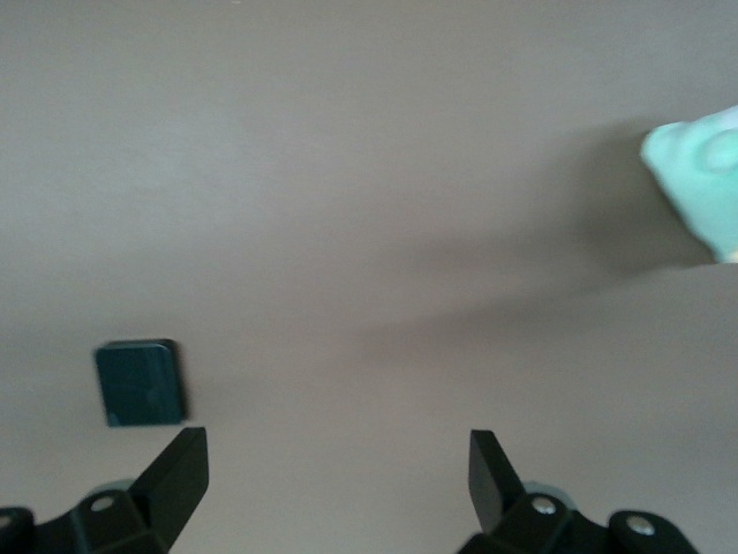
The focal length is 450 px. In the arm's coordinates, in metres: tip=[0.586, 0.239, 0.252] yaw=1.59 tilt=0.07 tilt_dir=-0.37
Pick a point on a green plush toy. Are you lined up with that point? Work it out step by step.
Green plush toy: at (690, 156)
Going straight down, the gripper lands at: (364, 294)
Offset right in the picture: about 0.234 m
Offset up in the picture: about 0.114 m
Picture right, in the arm's axes = (cos(yaw), sin(yaw)) = (cos(1.59), sin(1.59)) = (-0.019, 1.000)
Picture up, in the arm's axes = (-sin(yaw), cos(yaw)) = (-1.000, -0.019)
Move = offset right * picture right + offset up * picture up = 0.234 * (-0.019, 1.000) + 0.114 * (-1.000, -0.019) = (-0.118, 0.232) m
New position = tip + move = (0.586, 0.239) + (-0.118, 0.232) = (0.468, 0.471) m
Distance to move = sqrt((-0.118)^2 + 0.232^2) = 0.260 m
Lined up (within 0.02 m)? 0.260 >= 0.02, so no
